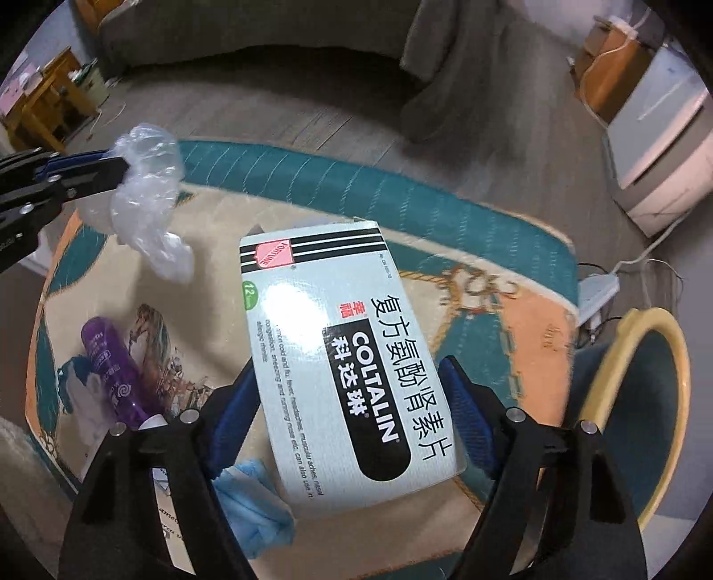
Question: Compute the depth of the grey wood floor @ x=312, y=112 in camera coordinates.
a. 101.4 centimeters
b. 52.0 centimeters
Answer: b

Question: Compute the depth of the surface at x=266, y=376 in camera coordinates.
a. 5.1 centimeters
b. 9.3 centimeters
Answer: b

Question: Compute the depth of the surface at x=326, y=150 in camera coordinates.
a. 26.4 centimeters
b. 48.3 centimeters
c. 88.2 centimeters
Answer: b

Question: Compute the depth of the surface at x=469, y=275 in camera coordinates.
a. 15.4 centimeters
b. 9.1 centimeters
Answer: a

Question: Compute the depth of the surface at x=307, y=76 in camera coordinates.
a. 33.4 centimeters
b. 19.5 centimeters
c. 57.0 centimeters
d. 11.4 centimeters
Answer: c

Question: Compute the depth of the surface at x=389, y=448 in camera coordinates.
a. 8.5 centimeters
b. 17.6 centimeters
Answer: a

